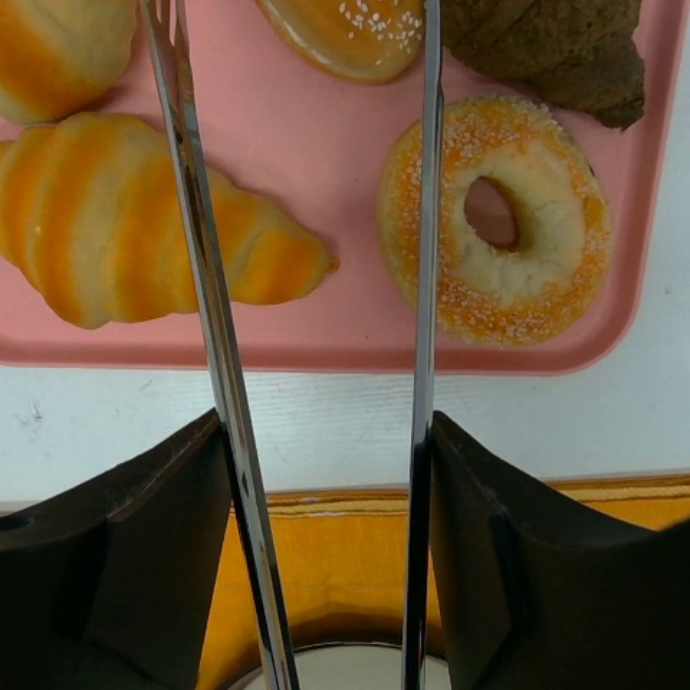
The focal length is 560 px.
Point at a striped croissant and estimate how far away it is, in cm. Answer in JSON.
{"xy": [98, 216], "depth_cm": 19.2}
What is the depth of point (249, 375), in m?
0.264
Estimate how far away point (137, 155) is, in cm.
19.6
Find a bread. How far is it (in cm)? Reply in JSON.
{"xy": [342, 29], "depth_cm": 17.8}
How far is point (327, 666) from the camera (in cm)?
30.6
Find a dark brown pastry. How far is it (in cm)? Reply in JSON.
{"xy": [551, 43], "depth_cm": 17.7}
